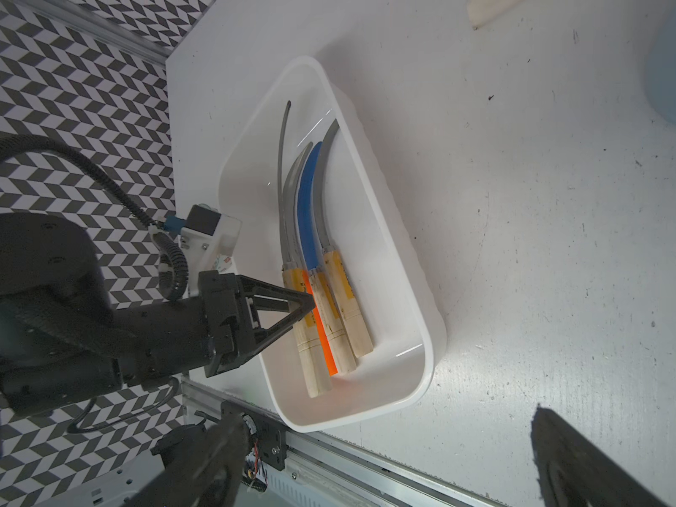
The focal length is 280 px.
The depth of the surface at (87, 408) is 61.6 centimeters.
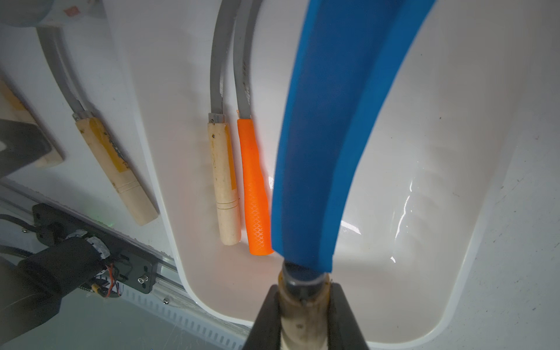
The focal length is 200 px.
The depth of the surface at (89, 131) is 22.7 centimeters.
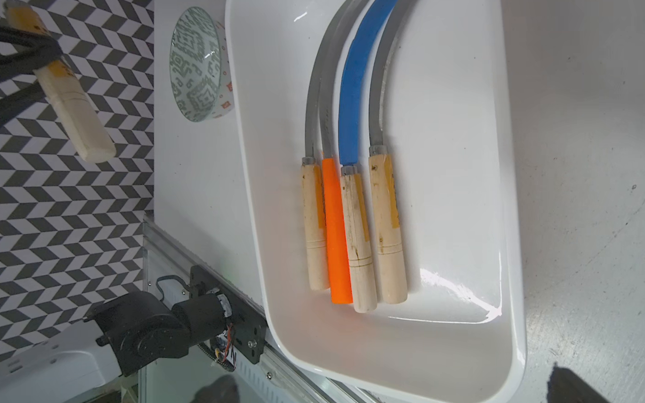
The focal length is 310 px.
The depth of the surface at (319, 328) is 30.2 centimeters.
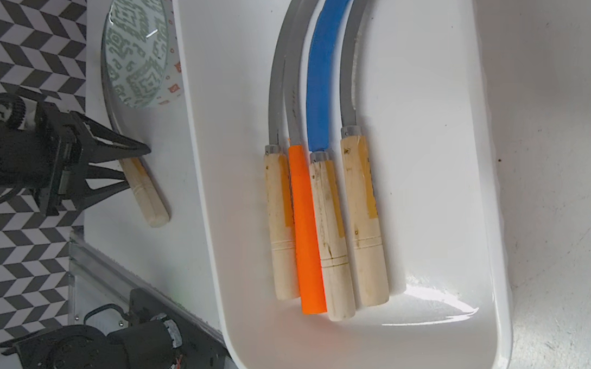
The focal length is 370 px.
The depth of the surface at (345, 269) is 29.3 centimeters.
